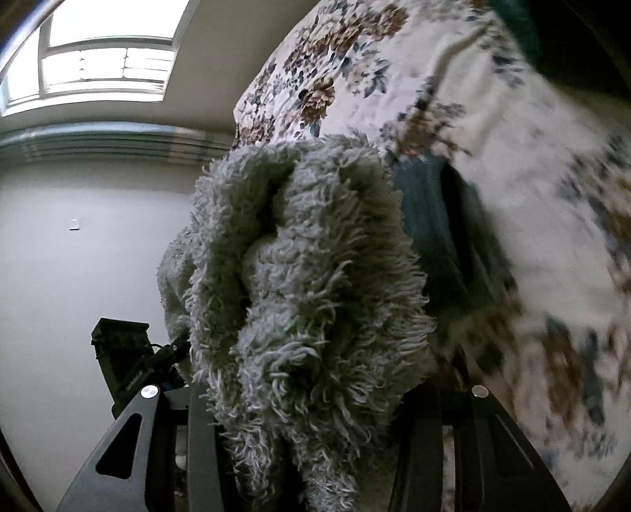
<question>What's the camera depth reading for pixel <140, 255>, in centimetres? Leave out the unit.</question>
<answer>154.6</answer>
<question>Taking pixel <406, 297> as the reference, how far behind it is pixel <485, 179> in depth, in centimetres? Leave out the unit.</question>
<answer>17.0</answer>
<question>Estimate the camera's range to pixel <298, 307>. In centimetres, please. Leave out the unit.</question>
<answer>6.4</answer>
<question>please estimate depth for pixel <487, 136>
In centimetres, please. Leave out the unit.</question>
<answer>22.9</answer>
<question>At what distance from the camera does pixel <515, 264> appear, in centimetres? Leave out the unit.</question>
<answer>21.9</answer>
